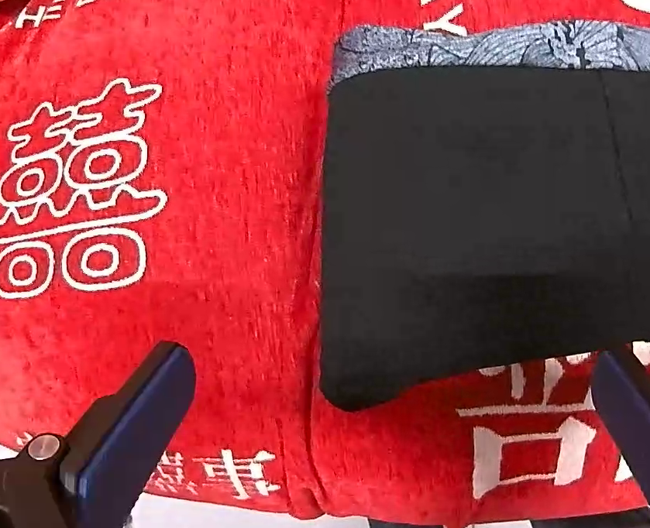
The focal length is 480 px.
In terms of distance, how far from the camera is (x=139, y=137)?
35.1 cm

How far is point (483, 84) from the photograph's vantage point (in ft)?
0.778

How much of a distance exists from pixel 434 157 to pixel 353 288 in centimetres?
7.9

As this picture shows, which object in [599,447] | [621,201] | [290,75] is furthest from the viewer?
[290,75]

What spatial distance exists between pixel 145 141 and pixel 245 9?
14.2 centimetres

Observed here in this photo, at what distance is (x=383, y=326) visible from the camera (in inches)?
9.43

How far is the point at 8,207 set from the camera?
1.176 ft

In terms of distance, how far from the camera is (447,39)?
23.9cm

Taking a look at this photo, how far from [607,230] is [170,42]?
360mm

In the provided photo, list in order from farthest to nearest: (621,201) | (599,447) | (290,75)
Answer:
1. (290,75)
2. (599,447)
3. (621,201)

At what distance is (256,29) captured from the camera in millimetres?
364

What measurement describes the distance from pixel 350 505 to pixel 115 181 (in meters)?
0.308

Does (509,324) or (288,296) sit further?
(288,296)

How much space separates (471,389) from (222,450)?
188 millimetres

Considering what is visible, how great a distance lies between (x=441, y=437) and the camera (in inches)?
11.90

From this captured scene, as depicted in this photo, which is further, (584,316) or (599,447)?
(599,447)

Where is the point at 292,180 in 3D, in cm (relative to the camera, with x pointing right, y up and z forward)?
(-2.4, 6.0, 34.5)

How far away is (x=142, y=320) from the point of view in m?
0.337

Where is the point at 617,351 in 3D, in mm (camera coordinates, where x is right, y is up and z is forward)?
(69, -23, 99)

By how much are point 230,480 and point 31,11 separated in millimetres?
490

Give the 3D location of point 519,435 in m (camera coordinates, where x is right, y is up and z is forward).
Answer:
(0.126, -0.119, 0.290)

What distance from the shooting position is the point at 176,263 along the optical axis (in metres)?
0.338

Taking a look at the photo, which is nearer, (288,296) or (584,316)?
(584,316)
